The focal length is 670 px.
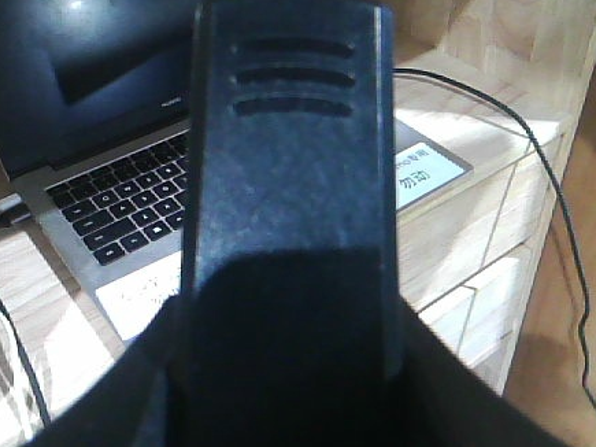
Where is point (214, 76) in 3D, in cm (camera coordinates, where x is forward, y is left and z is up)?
(10.0, 1.3, 2.2)

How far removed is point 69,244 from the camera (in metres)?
0.513

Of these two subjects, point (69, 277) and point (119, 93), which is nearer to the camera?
point (69, 277)

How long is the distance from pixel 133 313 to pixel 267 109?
38.7 centimetres

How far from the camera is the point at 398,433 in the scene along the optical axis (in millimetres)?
100

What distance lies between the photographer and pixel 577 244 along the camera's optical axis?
77.3cm

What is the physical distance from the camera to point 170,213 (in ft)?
1.766

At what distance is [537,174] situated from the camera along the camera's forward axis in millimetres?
681

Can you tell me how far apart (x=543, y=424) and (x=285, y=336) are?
3.243 ft

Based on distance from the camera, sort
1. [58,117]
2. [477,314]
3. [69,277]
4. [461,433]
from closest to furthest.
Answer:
[461,433] < [69,277] < [58,117] < [477,314]

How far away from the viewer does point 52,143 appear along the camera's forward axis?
583mm

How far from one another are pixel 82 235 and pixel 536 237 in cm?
49.9

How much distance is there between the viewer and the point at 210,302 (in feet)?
0.311

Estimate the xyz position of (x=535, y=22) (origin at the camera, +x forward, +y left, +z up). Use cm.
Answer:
(64.4, -22.8, 19.4)

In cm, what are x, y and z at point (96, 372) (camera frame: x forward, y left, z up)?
(44.2, 13.0, -9.5)

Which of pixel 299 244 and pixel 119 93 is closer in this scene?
pixel 299 244

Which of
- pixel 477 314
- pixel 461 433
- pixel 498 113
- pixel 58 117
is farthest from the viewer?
pixel 477 314

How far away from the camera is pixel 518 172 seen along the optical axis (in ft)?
2.147

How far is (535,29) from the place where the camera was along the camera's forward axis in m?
0.648

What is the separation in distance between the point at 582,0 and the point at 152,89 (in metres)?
0.396

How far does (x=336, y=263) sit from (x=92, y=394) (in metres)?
0.037

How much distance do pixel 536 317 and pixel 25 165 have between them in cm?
63.5

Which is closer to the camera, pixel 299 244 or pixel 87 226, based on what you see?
pixel 299 244
